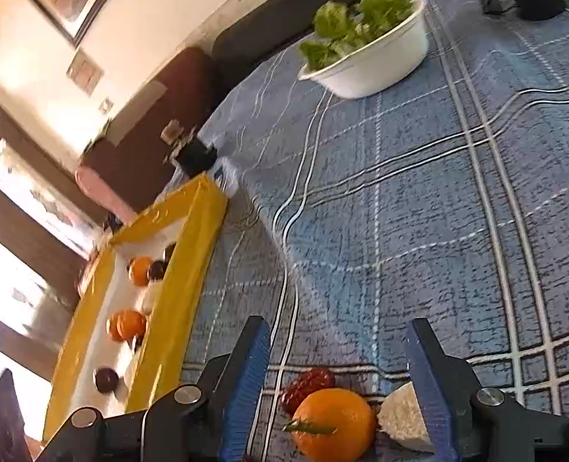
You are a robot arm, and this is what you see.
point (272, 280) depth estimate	26.9 cm
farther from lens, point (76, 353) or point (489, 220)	point (76, 353)
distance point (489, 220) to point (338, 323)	9.8 cm
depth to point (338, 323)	18.6 cm
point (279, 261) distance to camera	27.8 cm
